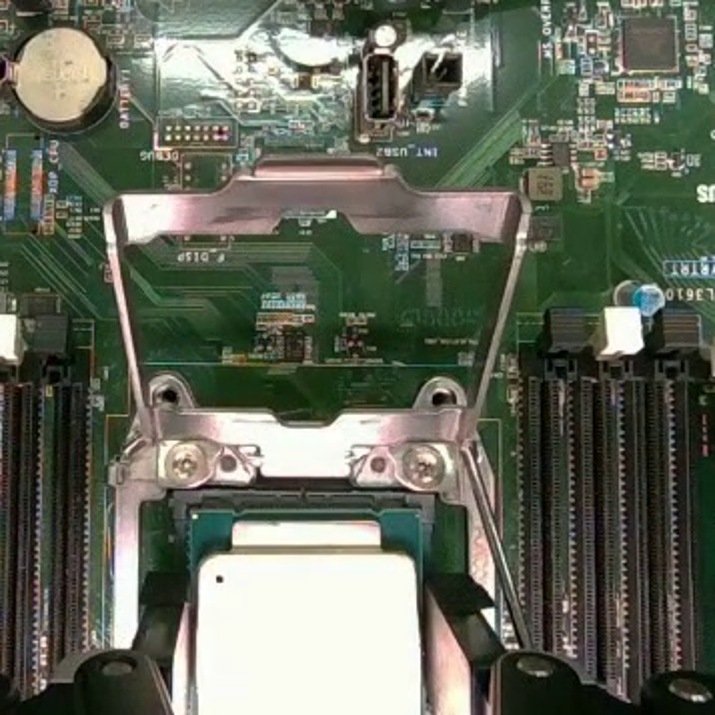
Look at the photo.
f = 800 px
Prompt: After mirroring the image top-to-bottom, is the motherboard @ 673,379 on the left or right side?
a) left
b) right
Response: b) right

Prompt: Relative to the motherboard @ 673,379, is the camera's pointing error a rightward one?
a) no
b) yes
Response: a) no

